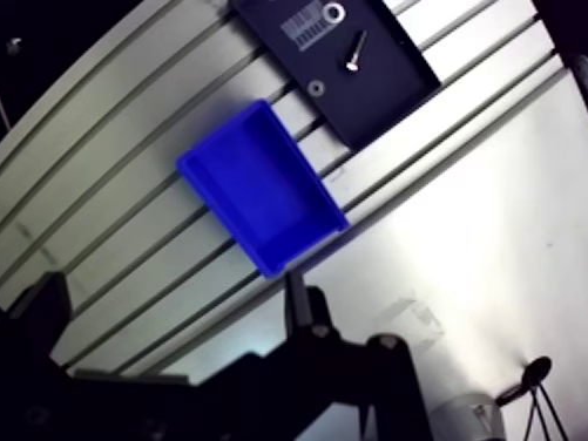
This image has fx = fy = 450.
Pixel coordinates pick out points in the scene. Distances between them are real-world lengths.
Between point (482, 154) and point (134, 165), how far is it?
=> approximately 40.4 cm
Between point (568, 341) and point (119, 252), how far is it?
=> approximately 68.6 cm
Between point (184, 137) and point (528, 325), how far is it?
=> approximately 54.3 cm
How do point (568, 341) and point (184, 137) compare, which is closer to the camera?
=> point (184, 137)
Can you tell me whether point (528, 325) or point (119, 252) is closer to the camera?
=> point (119, 252)
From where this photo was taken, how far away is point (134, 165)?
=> approximately 47.5 cm
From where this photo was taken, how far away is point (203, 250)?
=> approximately 51.5 cm
